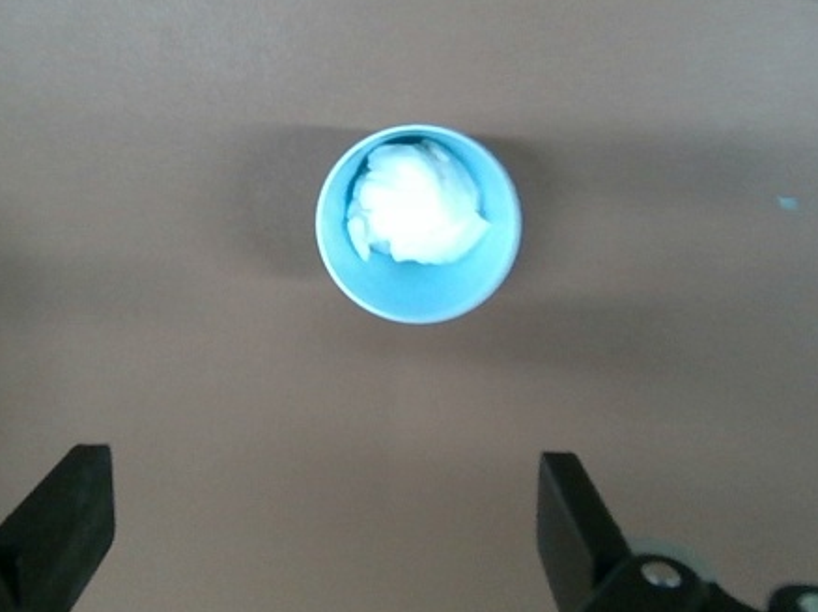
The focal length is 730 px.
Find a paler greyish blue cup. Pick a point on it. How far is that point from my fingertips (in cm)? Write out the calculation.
Where the fingertips would meet: pixel (326, 490), depth ~ 16.4 cm
Paler greyish blue cup: pixel (400, 292), depth ~ 30.6 cm
Ahead = object depth - fingertip depth = 30.6 - 16.4 = 14.2 cm
Right of the fingertips ~ 2.2 cm
Down from the fingertips ~ -3.1 cm
Straight-line distance = sqrt(ahead**2 + right**2 + down**2) = sqrt(14.2**2 + 2.2**2 + (-3.1)**2) = 14.7 cm
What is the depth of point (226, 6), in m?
0.343
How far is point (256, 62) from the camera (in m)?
0.348
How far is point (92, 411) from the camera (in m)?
0.384
